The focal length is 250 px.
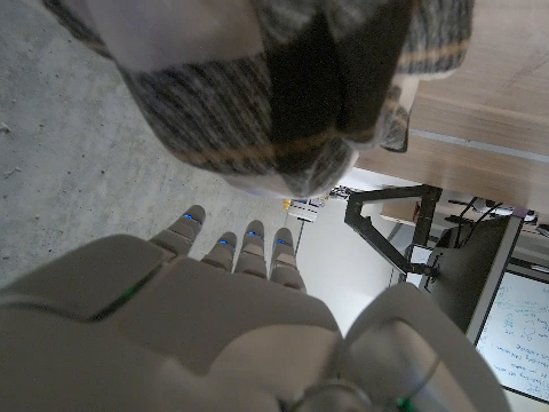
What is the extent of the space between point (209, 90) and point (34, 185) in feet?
1.07

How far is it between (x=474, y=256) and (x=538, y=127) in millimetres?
484

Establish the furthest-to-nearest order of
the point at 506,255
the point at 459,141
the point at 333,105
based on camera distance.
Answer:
1. the point at 506,255
2. the point at 459,141
3. the point at 333,105

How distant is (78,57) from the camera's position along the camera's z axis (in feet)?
1.03

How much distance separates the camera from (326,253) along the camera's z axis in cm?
222.7

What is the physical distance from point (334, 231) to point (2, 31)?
7.060ft

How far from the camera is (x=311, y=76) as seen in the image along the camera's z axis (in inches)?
2.84

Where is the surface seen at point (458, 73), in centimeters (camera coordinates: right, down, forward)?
(15.5, -10.3, 19.8)

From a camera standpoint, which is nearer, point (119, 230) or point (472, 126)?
point (472, 126)

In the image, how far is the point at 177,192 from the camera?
54.4 centimetres

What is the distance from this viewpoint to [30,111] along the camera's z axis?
28.7cm

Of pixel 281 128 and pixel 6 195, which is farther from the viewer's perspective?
pixel 6 195

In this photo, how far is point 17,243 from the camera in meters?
0.31

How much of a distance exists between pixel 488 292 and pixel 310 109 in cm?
66.2

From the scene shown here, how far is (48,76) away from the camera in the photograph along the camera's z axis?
0.29m

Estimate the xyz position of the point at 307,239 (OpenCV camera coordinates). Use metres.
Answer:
(0.311, 0.286, 2.284)

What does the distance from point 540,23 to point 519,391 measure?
2.52 m

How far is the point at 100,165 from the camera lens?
1.224ft

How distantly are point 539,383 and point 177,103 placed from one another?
8.791ft

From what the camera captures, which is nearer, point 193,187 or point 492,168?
point 492,168

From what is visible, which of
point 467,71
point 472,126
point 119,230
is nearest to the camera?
point 467,71

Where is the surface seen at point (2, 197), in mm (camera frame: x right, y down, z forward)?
(-264, -7, 285)

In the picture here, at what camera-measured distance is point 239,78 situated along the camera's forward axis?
7.7cm
